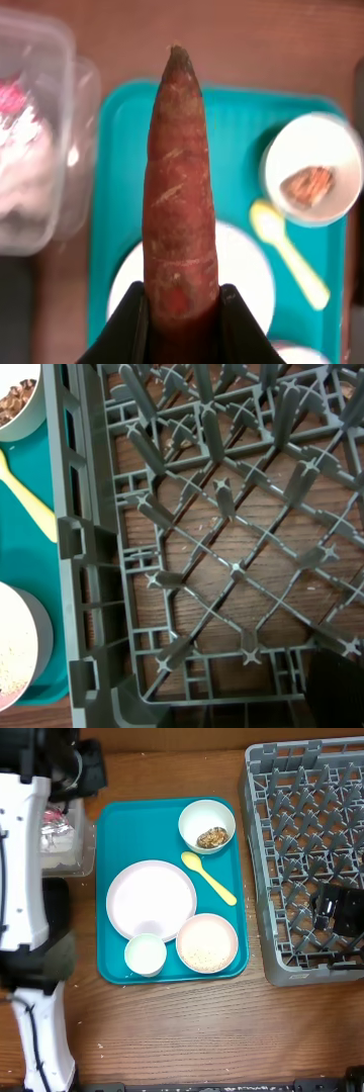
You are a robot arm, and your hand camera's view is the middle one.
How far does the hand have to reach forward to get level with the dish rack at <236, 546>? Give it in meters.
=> The forward distance from the fingertips along the gripper's axis to the dish rack at <236, 546> is 0.190 m.
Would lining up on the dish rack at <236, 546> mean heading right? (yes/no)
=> Yes.
